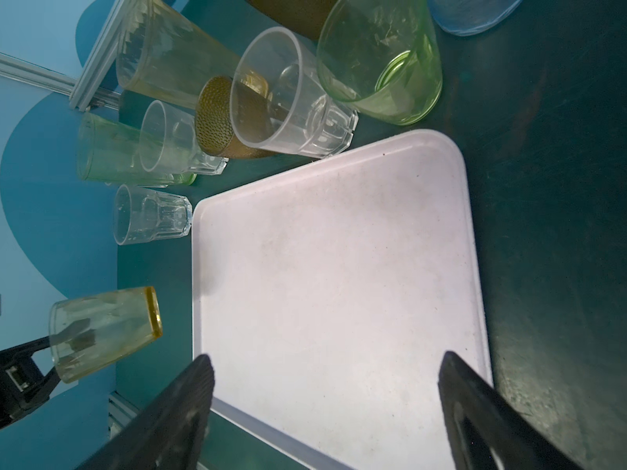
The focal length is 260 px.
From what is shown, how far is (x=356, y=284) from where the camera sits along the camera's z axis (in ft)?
0.791

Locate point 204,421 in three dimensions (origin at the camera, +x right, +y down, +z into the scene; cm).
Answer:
(-3.8, 6.0, 9.5)

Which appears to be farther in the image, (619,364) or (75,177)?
(75,177)

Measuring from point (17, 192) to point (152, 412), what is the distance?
801 millimetres

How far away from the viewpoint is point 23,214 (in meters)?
0.589

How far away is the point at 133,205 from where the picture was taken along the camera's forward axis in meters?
0.378

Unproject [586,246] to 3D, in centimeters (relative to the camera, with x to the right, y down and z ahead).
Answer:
(15.7, 0.6, 14.8)

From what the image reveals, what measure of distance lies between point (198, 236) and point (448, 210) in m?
0.358

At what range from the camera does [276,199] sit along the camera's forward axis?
30.8 centimetres

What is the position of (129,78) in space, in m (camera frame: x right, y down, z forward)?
(-0.177, -0.141, 0.252)

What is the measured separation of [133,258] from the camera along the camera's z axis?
0.602 metres

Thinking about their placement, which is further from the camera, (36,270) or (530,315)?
(36,270)

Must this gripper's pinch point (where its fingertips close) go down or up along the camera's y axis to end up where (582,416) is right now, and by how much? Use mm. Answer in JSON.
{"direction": "down", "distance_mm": 50}

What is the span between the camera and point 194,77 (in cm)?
25.8

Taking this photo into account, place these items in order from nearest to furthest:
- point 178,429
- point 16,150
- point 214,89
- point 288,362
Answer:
point 178,429 < point 214,89 < point 288,362 < point 16,150

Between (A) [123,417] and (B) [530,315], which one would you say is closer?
(B) [530,315]

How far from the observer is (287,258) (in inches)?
11.67

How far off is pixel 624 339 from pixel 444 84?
0.600 ft

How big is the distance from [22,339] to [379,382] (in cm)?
76.1

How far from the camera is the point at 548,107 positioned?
0.518 ft

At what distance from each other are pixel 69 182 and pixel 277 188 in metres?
0.643

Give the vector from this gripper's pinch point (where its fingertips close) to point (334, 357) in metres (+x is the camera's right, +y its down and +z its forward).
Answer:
(0.018, 0.062, 0.159)

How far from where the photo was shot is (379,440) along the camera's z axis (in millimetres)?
227

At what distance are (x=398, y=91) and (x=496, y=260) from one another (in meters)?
0.123

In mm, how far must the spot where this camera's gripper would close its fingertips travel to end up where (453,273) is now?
138

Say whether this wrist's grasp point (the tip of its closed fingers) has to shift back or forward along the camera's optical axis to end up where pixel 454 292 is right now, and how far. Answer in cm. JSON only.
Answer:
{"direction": "forward", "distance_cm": 9.3}

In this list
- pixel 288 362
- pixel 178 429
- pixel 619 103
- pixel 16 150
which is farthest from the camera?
pixel 16 150
